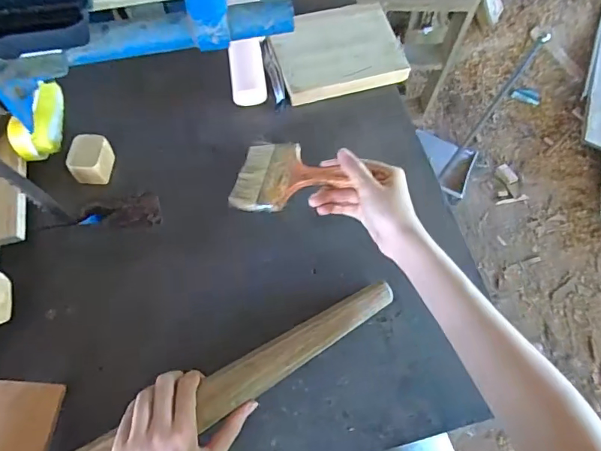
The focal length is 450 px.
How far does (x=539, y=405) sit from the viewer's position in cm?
34.8

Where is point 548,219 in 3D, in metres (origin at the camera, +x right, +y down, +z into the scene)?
(0.801, -0.020, 1.440)

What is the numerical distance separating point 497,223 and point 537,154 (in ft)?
1.065

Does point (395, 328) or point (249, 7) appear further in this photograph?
point (395, 328)

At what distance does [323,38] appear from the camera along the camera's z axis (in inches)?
24.93

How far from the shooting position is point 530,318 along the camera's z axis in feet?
4.203

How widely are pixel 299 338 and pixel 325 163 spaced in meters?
0.203

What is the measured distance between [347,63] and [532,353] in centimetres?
42.3

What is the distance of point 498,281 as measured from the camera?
132.7cm

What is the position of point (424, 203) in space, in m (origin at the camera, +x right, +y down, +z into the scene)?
(0.151, -0.027, 0.546)

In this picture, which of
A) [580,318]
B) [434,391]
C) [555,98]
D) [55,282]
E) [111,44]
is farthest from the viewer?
[555,98]

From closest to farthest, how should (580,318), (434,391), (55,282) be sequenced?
(434,391) < (55,282) < (580,318)

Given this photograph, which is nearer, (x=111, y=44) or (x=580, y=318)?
(x=111, y=44)

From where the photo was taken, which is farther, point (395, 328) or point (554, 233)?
point (554, 233)

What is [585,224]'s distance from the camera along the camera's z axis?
4.657ft

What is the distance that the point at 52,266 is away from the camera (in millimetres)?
508

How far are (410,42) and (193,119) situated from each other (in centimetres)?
115.2

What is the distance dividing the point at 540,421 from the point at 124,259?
17.10 inches

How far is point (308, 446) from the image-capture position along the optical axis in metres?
0.431

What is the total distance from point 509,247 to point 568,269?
184 millimetres

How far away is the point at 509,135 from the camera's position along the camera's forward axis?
1567 millimetres

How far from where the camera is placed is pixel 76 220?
0.526 metres

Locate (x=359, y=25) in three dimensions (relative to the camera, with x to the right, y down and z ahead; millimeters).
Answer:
(85, -288, 642)
